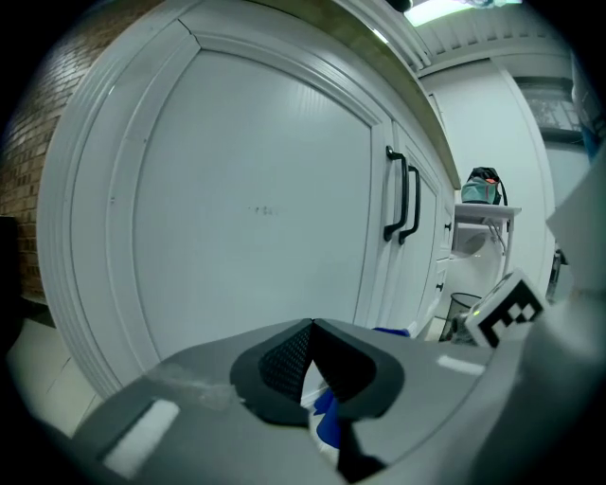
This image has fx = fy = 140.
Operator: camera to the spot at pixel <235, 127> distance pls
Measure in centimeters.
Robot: 7.0 cm
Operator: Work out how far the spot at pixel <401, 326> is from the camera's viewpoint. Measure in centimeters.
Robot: 25.3 cm
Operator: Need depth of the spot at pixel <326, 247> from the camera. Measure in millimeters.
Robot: 121 mm
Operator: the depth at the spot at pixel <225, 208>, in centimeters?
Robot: 7.7 cm
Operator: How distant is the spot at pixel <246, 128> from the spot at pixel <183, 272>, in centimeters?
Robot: 9.8 cm
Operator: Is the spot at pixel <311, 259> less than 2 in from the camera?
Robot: no
